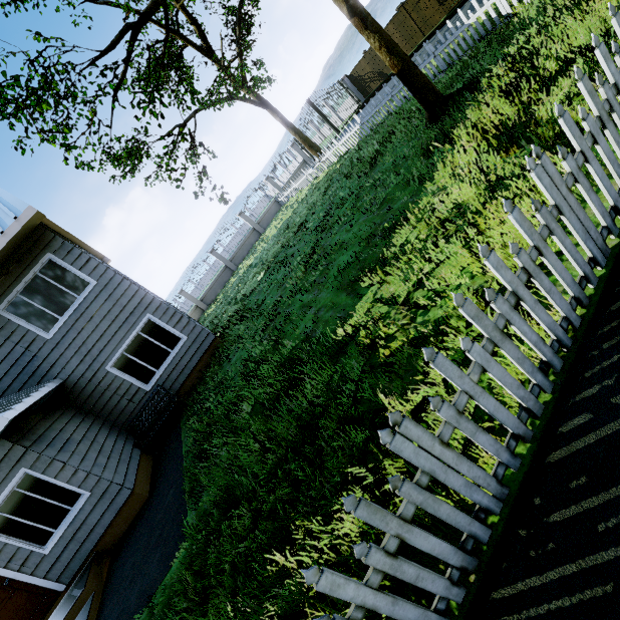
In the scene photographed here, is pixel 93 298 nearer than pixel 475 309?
No

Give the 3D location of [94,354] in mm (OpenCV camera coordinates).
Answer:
(-6305, 1304, 9521)

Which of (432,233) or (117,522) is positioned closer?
(432,233)

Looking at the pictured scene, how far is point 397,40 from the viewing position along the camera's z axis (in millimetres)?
20985

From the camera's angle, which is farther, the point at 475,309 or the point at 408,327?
the point at 408,327

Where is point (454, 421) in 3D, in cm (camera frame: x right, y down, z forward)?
(86, 66, 188)

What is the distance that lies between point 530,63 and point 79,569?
1282cm

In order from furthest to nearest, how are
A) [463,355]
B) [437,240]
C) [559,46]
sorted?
[559,46], [437,240], [463,355]

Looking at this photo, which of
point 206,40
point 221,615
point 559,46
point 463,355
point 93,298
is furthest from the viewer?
point 206,40

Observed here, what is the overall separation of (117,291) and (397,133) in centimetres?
951

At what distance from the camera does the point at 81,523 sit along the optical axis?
274 inches

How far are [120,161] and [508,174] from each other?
63.0 feet

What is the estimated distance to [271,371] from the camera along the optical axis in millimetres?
5890

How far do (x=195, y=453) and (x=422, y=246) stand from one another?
18.5 ft

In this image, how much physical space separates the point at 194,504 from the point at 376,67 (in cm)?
2845

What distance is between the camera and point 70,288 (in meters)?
9.30

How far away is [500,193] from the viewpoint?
12.0ft

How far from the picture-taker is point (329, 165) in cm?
1654

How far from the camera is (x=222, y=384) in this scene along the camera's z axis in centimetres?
812

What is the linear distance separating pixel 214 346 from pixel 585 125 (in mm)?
10332

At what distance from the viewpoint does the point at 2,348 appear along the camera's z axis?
8.71 m

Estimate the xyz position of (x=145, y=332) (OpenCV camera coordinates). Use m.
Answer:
(-5.10, 0.70, 10.08)

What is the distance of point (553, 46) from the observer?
4.74 meters
